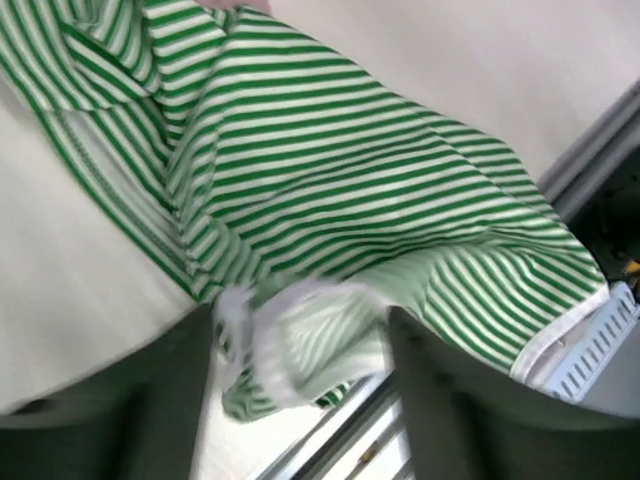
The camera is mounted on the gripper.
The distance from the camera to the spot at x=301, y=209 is 0.325 meters.
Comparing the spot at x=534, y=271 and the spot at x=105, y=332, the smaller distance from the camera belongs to the spot at x=105, y=332.
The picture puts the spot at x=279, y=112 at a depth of 0.327 meters.
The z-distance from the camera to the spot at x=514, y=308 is 0.367 meters.
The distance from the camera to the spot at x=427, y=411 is 0.104 meters.
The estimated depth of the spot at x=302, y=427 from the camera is 0.328 meters.
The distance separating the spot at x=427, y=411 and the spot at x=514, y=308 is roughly 0.291 meters.
